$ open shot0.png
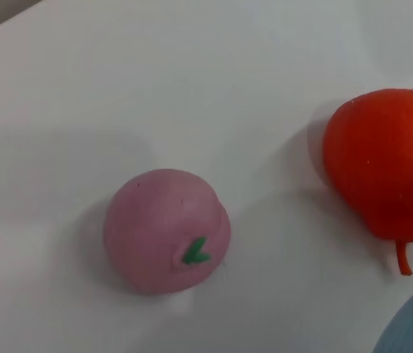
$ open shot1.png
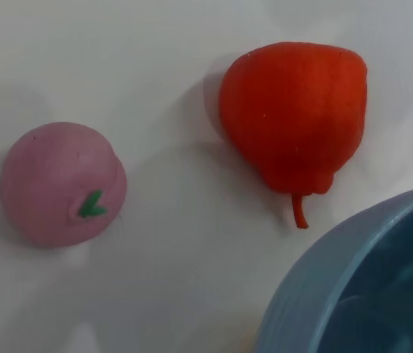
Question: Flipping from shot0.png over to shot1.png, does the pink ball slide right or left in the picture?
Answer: left

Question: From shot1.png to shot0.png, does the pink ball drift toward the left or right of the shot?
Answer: right

